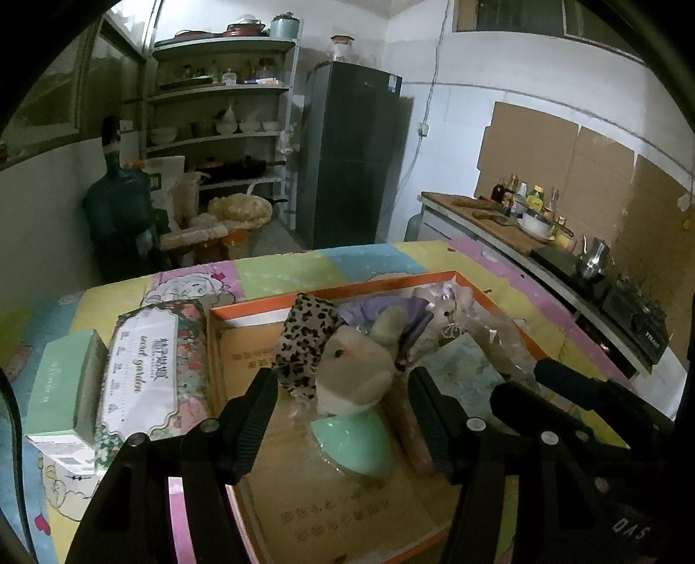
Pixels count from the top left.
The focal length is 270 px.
The z-distance from the camera to the purple cloth at (367, 308) is 17.7 cm.
The cream plush toy at (354, 375) lies at a distance from the orange-rimmed cardboard box at (335, 292) of about 14.4 cm.
When the cream plush toy at (354, 375) and the orange-rimmed cardboard box at (335, 292) are compared by camera distance, the farther is the orange-rimmed cardboard box.
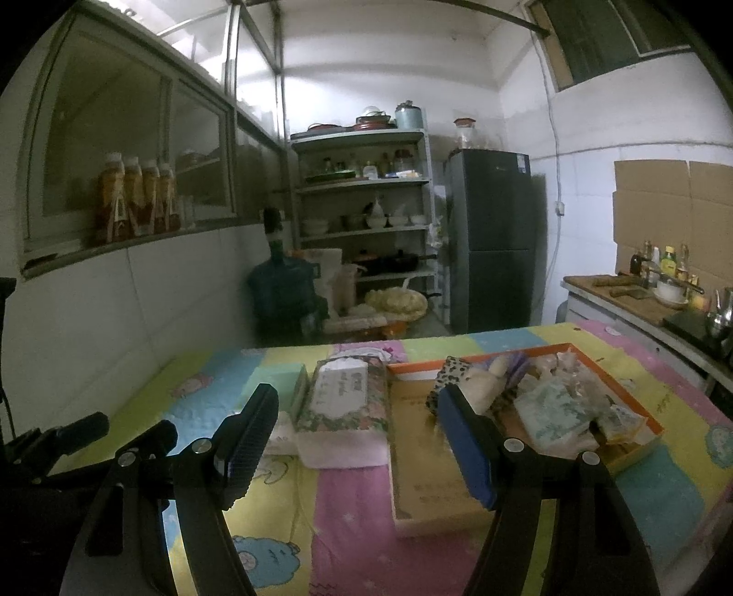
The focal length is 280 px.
The z-distance from the camera to the leopard-print plush at (451, 374) is 31.2 cm.
The leopard-print plush at (451, 374) lies at a distance from the pale green printed packet at (555, 413) of about 13.5 cm.
When the spot at (281, 257) and the cream plush toy at (481, 390) are compared by camera distance, the farther is the spot at (281, 257).
